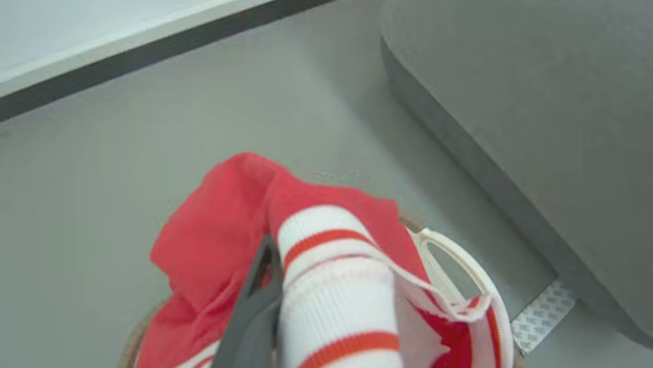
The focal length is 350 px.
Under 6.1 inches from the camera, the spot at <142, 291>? Nope
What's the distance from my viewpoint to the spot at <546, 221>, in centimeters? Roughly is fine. ~44 centimeters
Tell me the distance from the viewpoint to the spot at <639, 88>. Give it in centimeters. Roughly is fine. ~31 centimeters
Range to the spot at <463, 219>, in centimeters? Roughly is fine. ~52 centimeters
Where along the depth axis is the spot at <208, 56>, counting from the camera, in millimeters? ~557 millimeters
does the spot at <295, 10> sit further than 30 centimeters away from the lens Yep
